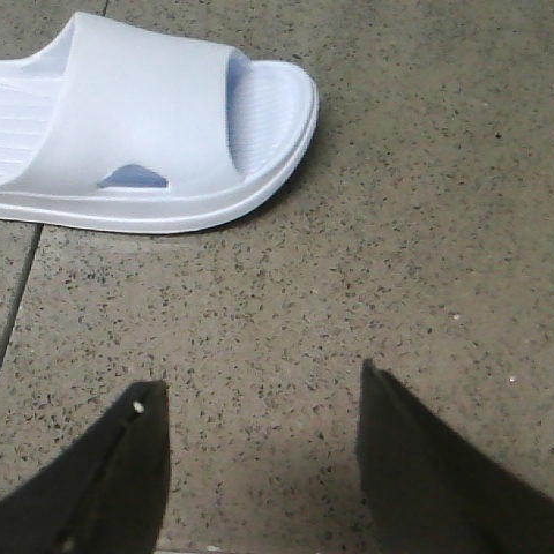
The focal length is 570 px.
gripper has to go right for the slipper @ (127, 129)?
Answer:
no
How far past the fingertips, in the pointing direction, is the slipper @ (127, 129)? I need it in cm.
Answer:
It's 15.8 centimeters.
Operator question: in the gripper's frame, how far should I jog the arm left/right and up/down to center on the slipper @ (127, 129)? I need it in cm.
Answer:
It's 5.8 centimeters to the left and 3.8 centimeters up in the gripper's frame.
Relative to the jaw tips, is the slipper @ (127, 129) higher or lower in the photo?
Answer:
The slipper @ (127, 129) is higher in the photo.
